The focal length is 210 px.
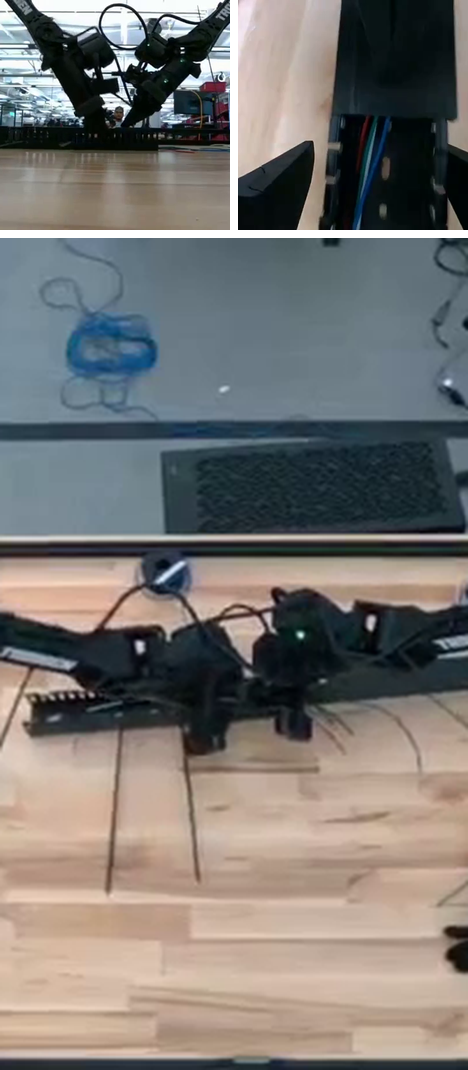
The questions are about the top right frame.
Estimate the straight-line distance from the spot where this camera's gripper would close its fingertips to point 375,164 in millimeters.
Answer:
12

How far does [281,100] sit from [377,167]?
0.083 metres

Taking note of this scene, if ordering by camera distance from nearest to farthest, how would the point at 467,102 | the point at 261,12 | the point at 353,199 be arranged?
the point at 353,199, the point at 467,102, the point at 261,12

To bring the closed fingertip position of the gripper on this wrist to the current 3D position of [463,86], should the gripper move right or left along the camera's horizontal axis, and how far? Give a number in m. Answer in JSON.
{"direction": "right", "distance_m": 0.056}

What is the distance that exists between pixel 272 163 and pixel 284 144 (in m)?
0.058

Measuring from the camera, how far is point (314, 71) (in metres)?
0.143

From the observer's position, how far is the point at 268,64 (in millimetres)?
151

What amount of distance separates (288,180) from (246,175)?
1.4cm

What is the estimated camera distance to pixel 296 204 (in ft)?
0.272

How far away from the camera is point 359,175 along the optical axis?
0.097 meters

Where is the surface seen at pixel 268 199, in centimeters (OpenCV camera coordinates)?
(-2.5, 2.5, 6.2)

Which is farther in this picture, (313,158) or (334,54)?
(334,54)

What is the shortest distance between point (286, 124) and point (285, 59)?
4.8 cm

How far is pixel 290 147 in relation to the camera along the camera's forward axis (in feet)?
0.436

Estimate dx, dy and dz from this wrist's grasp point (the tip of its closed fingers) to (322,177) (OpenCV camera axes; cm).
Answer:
(-3.1, 1.7, 1.6)

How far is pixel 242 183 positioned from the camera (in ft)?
0.207

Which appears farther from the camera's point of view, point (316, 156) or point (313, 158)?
point (316, 156)

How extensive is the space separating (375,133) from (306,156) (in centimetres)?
3.3

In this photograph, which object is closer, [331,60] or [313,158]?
[313,158]

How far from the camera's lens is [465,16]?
0.138m

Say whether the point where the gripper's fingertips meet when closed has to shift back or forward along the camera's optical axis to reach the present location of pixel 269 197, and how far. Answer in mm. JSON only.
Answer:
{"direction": "back", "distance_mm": 47}

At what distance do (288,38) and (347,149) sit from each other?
0.103 metres

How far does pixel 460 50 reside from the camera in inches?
5.23

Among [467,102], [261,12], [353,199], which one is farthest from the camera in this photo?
[261,12]

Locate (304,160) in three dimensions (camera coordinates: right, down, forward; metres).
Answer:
(-0.021, 0.020, 0.090)

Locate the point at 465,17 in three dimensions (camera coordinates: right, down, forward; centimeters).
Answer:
(7.6, -6.6, 13.7)

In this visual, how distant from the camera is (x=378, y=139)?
9.8cm
